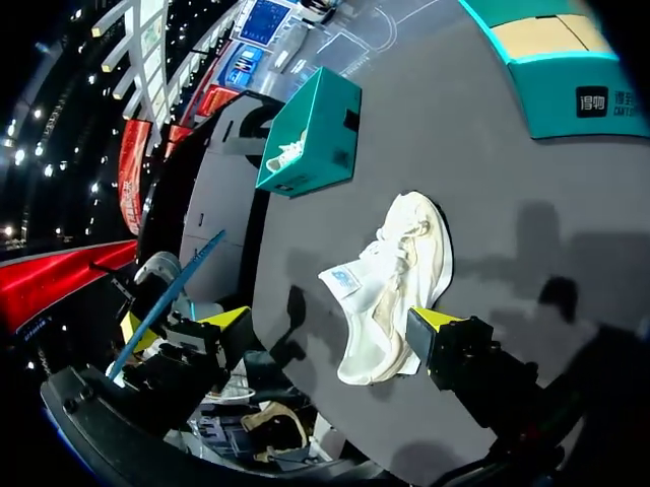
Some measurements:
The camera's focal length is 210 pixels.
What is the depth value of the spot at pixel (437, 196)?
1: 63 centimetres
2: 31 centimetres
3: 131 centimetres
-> 2
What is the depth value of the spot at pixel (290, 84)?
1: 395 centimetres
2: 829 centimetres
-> 1
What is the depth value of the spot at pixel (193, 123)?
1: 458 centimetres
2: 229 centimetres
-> 1
